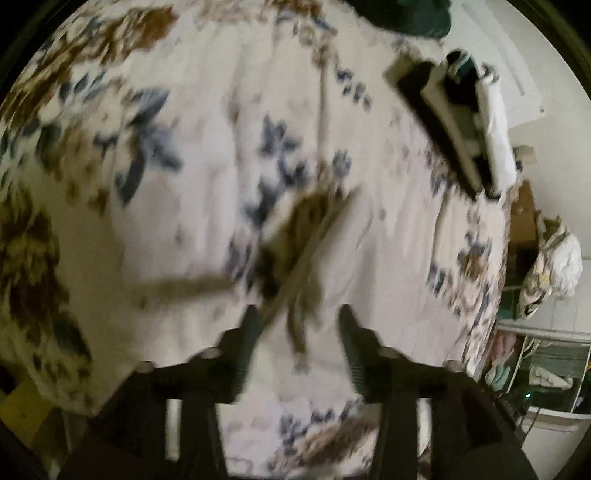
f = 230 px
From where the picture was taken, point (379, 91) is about 11.5 inches away.
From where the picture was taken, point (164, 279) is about 6.4 inches away.
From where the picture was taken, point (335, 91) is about 9.7 inches away.
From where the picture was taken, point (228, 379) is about 2.7 inches away.
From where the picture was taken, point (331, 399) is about 10.0 inches away.
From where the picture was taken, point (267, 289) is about 8.0 inches away.
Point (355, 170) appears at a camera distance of 10.1 inches.
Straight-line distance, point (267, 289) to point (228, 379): 5.3 inches.
